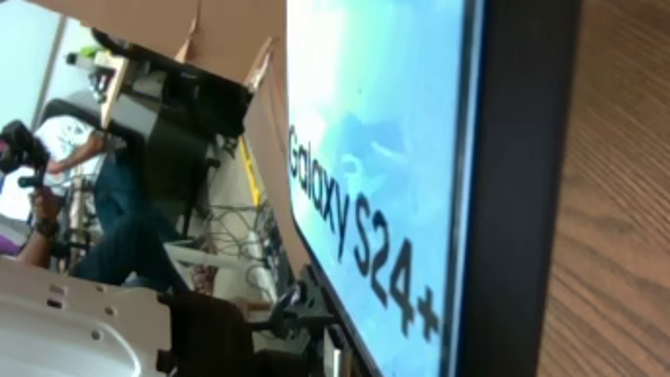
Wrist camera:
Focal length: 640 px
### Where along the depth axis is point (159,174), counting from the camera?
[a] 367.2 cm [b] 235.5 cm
a

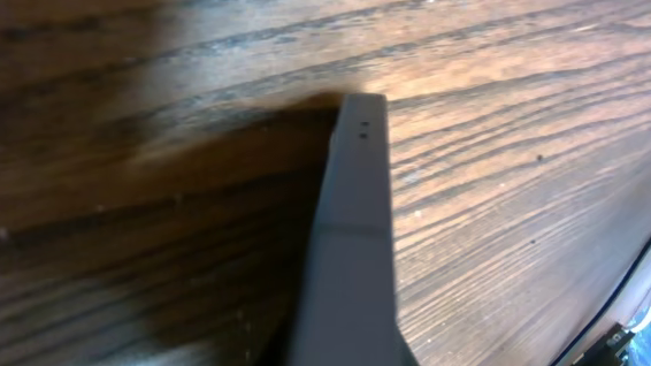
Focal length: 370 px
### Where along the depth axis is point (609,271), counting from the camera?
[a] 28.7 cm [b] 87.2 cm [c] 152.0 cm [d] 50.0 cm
a

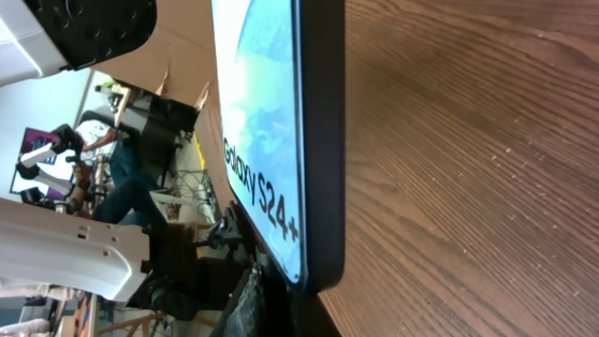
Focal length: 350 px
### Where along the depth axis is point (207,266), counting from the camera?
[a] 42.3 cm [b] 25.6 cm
a

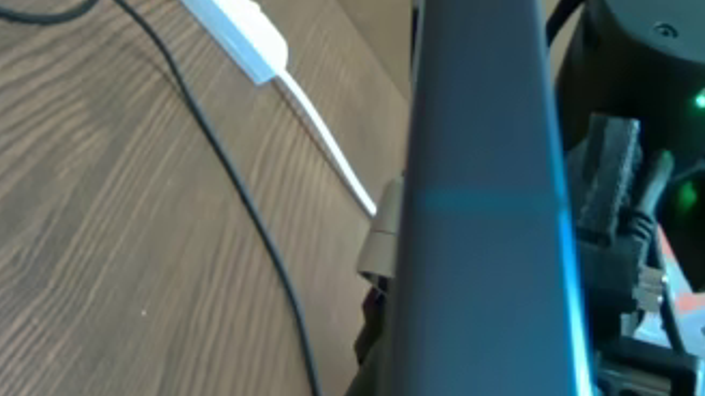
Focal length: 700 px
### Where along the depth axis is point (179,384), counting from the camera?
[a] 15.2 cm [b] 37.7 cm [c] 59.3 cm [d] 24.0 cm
b

